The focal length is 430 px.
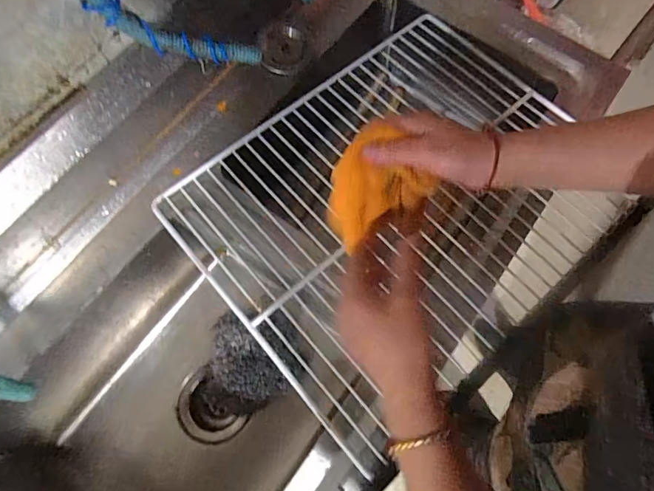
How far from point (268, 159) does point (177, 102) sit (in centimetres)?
14.6

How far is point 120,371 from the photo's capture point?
685 mm

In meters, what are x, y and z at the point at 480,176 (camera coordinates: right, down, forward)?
(0.134, -0.060, 0.365)

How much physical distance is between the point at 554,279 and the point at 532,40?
0.372 m

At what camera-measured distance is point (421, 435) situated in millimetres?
292

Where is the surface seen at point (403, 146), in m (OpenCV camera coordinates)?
(0.066, -0.086, 0.368)

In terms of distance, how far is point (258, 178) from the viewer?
572mm

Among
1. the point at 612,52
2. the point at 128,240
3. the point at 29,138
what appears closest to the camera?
the point at 29,138

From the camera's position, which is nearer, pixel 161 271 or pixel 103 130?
pixel 103 130

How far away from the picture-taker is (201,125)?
0.603 m

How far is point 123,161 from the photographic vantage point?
57.2 cm

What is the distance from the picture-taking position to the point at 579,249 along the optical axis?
503 mm

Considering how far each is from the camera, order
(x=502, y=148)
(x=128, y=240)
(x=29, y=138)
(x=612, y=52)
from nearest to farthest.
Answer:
(x=502, y=148), (x=29, y=138), (x=128, y=240), (x=612, y=52)

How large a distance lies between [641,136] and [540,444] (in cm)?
37.9

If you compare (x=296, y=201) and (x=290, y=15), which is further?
(x=290, y=15)

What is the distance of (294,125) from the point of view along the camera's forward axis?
1.962 ft

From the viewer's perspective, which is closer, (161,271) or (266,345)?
(266,345)

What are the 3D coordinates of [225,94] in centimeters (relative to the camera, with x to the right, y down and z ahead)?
(-14.0, -20.9, 60.3)

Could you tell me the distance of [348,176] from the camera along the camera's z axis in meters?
0.394

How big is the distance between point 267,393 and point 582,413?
0.419 m

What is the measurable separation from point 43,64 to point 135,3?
0.397ft

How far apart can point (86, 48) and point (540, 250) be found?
0.565 metres

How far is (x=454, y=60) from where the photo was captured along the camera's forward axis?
0.624 m
